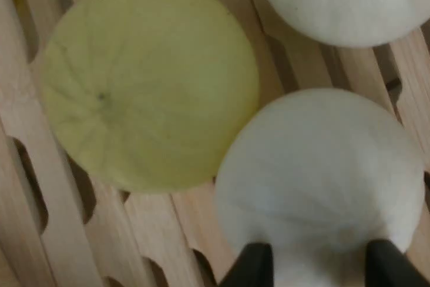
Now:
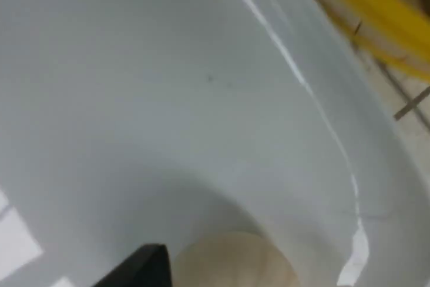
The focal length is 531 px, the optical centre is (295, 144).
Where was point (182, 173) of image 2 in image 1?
out of view
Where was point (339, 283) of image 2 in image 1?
out of view
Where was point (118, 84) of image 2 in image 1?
out of view
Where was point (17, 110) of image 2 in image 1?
out of view
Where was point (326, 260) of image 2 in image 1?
out of view
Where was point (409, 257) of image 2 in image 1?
out of view
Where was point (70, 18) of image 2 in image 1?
out of view
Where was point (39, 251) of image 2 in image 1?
out of view
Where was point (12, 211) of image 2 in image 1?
out of view
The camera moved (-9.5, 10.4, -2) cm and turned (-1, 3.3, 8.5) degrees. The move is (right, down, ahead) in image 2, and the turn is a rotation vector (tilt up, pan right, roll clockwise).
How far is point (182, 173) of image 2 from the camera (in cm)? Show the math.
In image 1: out of view, so can't triangulate
Estimated depth ≈ 21.9 cm
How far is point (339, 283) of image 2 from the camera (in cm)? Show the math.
In image 1: out of view, so can't triangulate
Estimated depth ≈ 21.5 cm
